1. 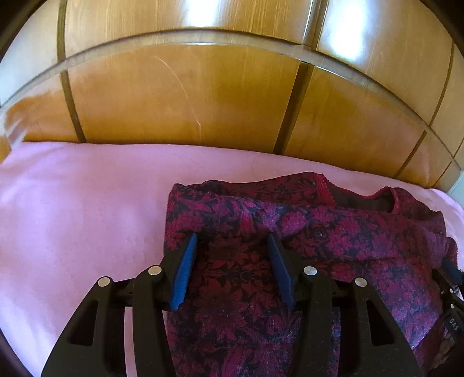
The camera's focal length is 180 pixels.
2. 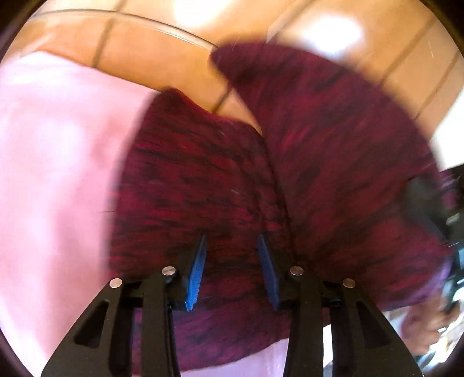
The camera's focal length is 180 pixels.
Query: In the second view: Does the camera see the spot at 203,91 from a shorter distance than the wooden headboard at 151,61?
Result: nope
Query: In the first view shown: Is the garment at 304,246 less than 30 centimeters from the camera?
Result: yep
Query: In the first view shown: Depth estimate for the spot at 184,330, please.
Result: about 7.2 centimeters
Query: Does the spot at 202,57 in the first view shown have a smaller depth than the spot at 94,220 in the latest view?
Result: nope
